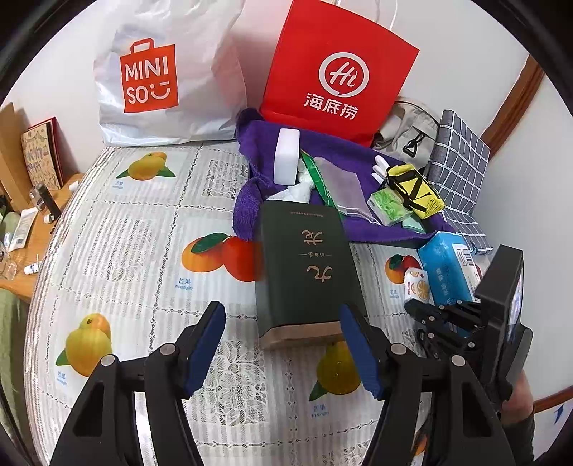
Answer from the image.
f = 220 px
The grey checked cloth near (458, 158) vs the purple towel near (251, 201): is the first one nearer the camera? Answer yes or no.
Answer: No.
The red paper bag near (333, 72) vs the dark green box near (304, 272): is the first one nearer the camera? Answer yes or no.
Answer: No.
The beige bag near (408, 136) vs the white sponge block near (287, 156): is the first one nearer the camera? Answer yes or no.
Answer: No.
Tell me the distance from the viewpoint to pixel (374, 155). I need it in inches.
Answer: 14.9 in.
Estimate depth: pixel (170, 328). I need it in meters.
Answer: 0.166 m.
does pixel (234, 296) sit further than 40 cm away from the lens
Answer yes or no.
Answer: No.
